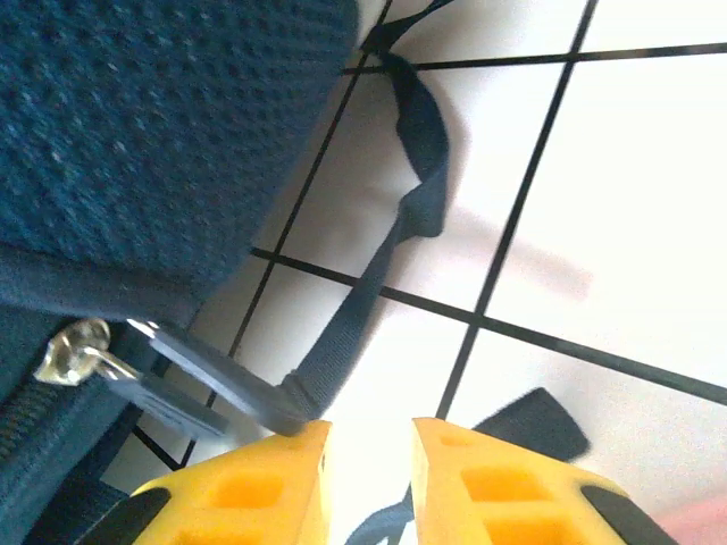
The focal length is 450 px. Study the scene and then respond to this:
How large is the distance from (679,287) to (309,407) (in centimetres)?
12.1

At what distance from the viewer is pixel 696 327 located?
11.2 centimetres

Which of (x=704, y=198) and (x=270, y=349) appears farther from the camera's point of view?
(x=270, y=349)

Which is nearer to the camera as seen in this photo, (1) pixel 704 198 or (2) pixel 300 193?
(1) pixel 704 198

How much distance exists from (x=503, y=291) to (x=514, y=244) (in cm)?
1.6

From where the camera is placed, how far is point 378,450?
14.6 centimetres

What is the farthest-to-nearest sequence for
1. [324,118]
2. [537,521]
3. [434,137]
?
[324,118] > [434,137] > [537,521]

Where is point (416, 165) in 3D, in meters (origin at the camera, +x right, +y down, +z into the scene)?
(0.021, -0.044, 0.178)

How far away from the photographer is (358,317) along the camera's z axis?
165 millimetres

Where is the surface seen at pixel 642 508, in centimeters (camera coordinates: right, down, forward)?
(6.7, 5.5, 10.6)

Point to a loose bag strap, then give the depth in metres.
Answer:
(387,251), 0.166 metres

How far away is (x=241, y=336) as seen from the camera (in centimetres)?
19.7

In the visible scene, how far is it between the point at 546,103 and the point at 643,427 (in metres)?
0.109

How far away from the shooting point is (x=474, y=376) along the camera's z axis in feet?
0.454

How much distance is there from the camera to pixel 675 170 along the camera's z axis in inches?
5.01

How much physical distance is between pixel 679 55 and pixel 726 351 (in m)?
0.092

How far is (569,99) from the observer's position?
0.501 ft

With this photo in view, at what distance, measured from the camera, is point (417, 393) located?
0.479ft
